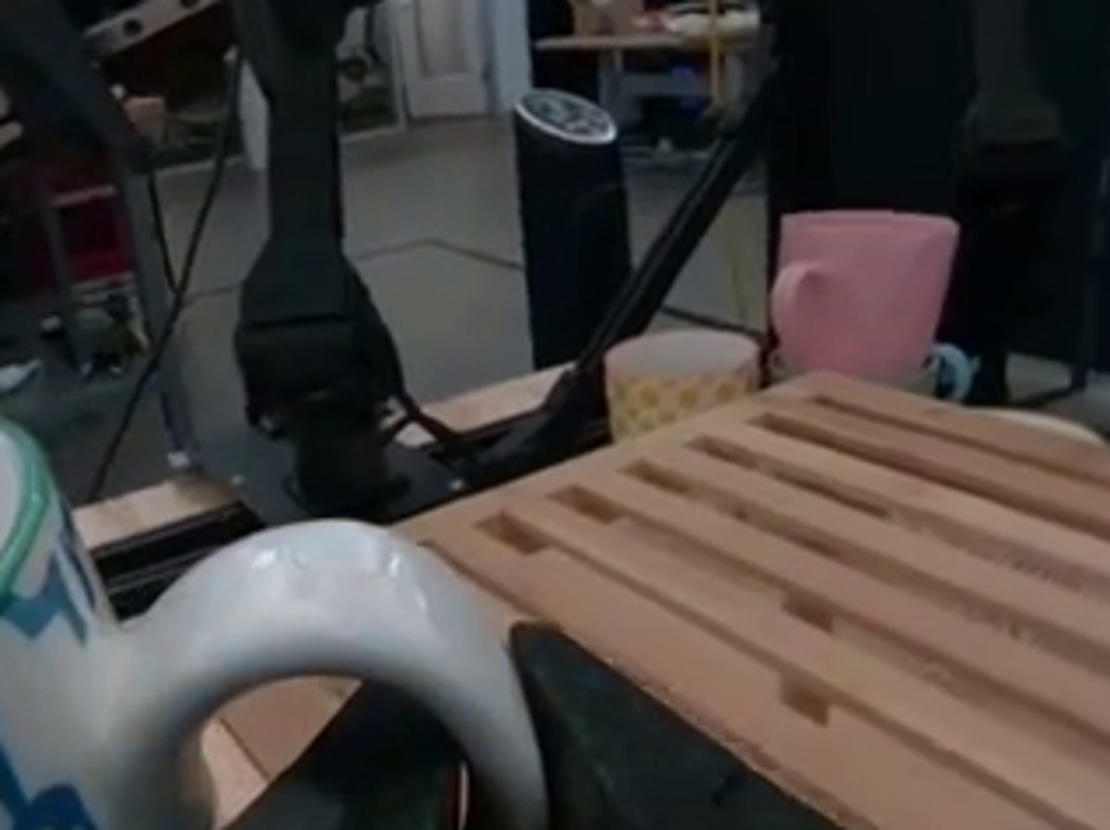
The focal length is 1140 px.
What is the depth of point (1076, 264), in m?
3.08
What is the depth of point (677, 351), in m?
0.66
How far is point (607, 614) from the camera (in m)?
0.27
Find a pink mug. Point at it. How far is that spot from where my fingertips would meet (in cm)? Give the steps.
Where the fingertips would meet: pixel (502, 685), depth: about 11.0 cm
Pink mug: pixel (859, 288), depth: about 59.1 cm
Forward = object depth - fingertip depth = 59.1 - 11.0 = 48.1 cm
Right of the fingertips: about 23.2 cm
Down from the fingertips: about -12.3 cm
Distance = sqrt(forward^2 + right^2 + down^2) = sqrt(48.1^2 + 23.2^2 + (-12.3)^2) = 54.8 cm
